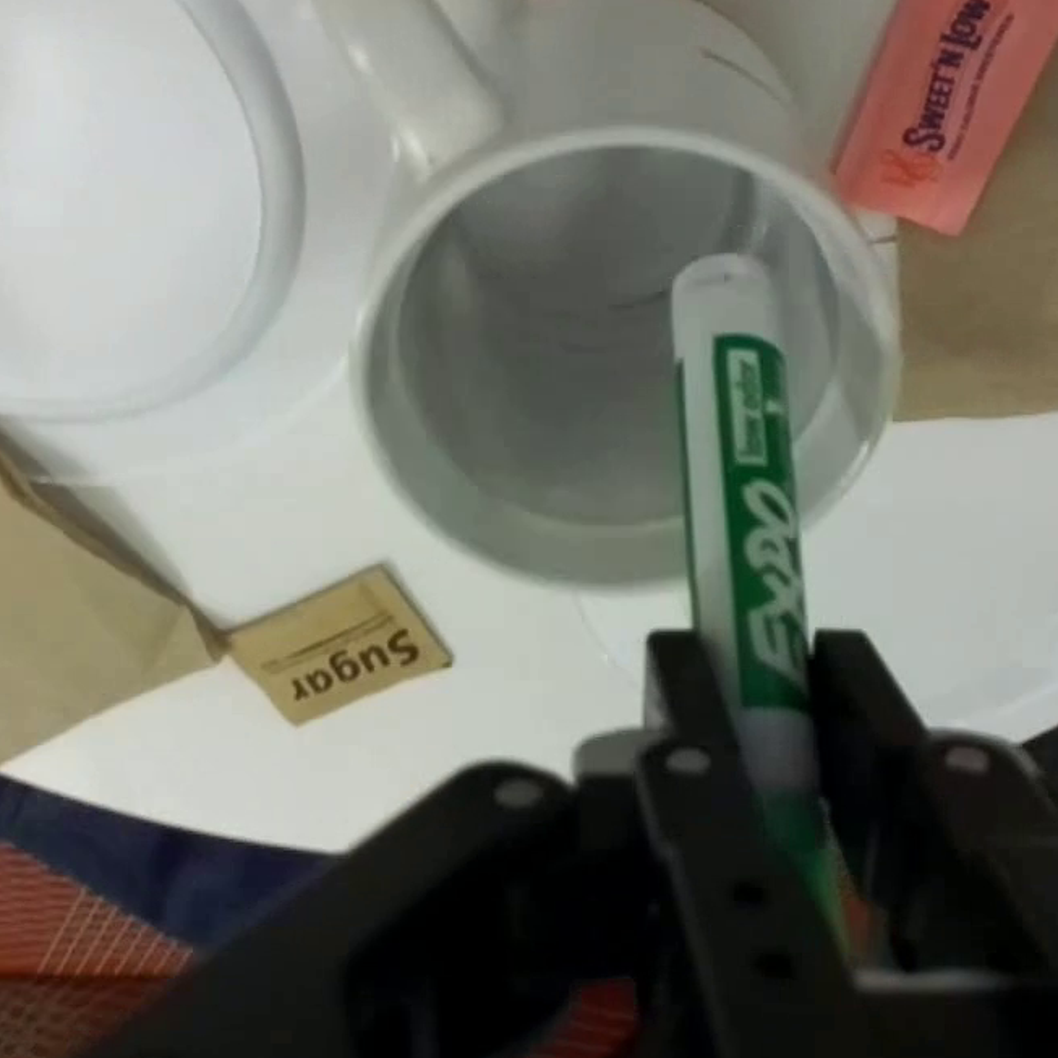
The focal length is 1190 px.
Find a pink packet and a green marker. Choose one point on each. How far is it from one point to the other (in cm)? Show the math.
Pink packet: at (914, 177), depth ≈ 28.3 cm
Green marker: at (742, 538), depth ≈ 16.9 cm
Gap in the image plane ≈ 10.9 cm
Depth gap = 28.3 − 16.9 = 11.4 cm
Distance = √(gap in the image plane² + depth gap²) = √(10.9² + 11.4²) = 15.8 cm
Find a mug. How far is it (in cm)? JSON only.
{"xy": [511, 282], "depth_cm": 28.1}
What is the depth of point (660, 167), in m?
0.28
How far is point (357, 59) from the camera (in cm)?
17.3
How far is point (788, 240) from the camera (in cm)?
23.4
